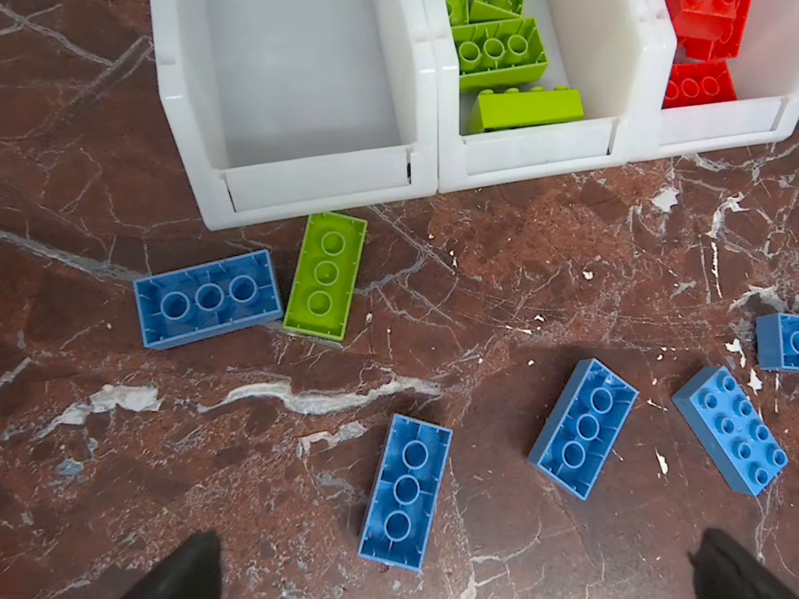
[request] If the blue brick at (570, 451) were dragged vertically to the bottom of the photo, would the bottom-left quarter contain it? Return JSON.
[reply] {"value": "no"}
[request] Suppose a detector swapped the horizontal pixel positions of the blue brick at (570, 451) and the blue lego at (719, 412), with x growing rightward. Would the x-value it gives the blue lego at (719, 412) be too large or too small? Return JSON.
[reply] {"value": "too small"}
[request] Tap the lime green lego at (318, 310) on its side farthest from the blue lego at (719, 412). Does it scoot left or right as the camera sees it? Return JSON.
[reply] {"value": "right"}
